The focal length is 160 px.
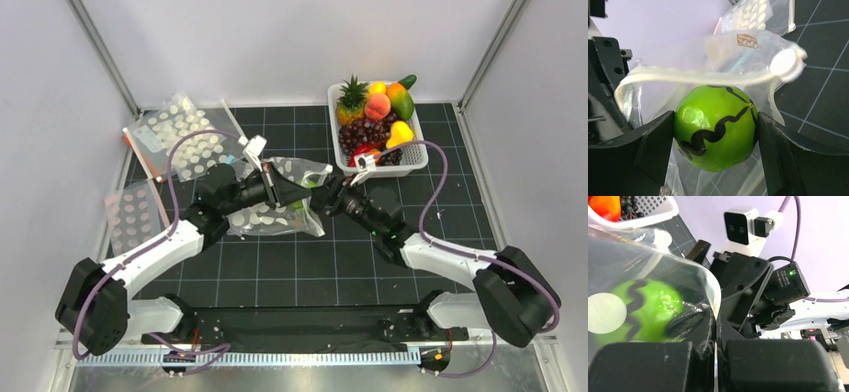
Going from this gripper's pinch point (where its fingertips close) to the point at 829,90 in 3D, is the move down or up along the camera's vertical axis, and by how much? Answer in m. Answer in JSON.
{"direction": "up", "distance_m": 0.031}

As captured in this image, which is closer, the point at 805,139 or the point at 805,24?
the point at 805,139

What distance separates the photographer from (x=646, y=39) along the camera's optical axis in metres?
0.640

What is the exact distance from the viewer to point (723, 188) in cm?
34.2

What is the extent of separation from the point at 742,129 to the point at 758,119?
0.033 meters

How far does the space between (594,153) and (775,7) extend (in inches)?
21.96

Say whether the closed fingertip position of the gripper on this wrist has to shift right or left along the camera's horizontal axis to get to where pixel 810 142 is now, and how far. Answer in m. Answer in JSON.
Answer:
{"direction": "right", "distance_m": 0.050}

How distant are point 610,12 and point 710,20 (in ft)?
1.305

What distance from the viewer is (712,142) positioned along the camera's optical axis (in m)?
0.112

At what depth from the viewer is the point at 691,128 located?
115mm

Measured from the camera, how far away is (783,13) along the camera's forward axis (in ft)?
1.445

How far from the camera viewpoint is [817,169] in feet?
0.187

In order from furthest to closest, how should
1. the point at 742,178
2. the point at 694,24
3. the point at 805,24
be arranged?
1. the point at 694,24
2. the point at 805,24
3. the point at 742,178

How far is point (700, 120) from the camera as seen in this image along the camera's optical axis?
11.3 cm

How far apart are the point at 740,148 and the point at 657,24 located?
679 millimetres

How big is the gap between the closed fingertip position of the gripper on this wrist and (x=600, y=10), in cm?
16.8

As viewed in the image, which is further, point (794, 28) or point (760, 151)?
point (794, 28)

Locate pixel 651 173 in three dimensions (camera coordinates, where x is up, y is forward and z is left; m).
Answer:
(-0.045, 0.094, 0.040)

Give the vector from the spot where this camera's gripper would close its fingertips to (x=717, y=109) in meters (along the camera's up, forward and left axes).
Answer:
(0.010, -0.035, -0.002)

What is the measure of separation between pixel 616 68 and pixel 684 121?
9.1 cm

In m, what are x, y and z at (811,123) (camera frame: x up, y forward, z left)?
(-0.044, 0.272, -0.157)

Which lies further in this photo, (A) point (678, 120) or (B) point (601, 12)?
(B) point (601, 12)

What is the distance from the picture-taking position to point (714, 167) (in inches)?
4.75

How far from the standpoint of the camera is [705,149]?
113 mm

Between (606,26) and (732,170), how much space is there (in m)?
0.638

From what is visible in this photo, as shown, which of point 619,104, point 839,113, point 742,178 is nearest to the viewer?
point 619,104

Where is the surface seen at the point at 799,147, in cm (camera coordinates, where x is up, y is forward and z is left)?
(-2.2, 7.1, -3.6)
